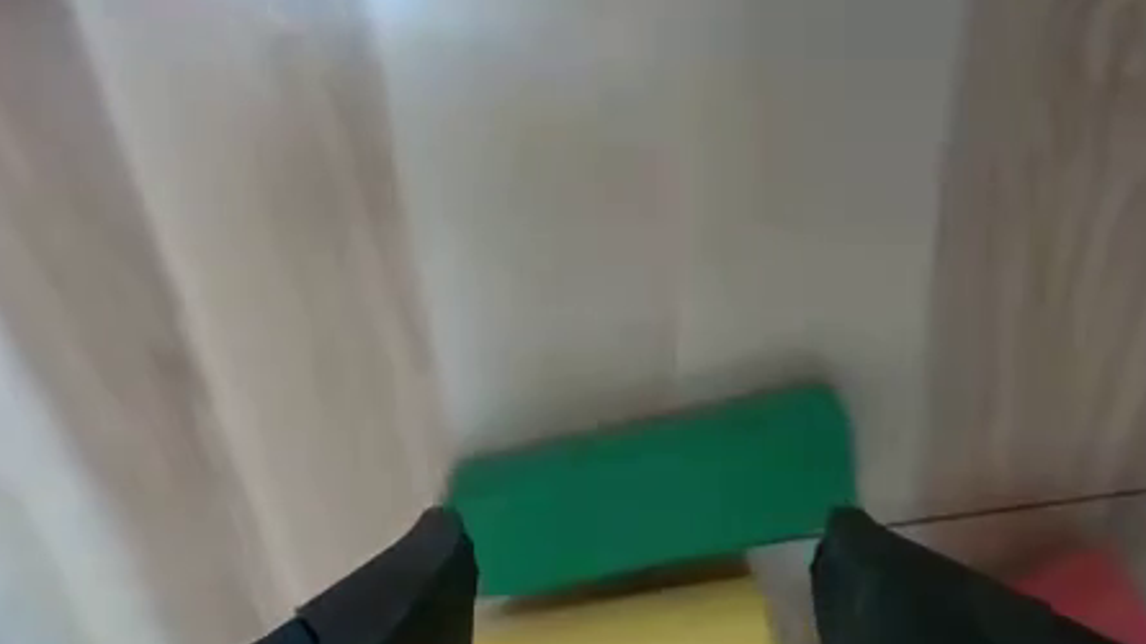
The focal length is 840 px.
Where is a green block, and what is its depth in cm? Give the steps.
Pixel: (714, 480)
Opposite edges: (640, 423), (671, 561)
Size in the image = sqrt((671 - 640)**2 + (561 - 423)**2) = 141 px
True size ~ 2.6 cm
Distance = focal length * true size / size in the image = 840 * 2.6 / 141 = 15.5 cm
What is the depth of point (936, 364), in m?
0.151
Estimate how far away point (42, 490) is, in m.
0.168
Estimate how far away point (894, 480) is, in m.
0.165
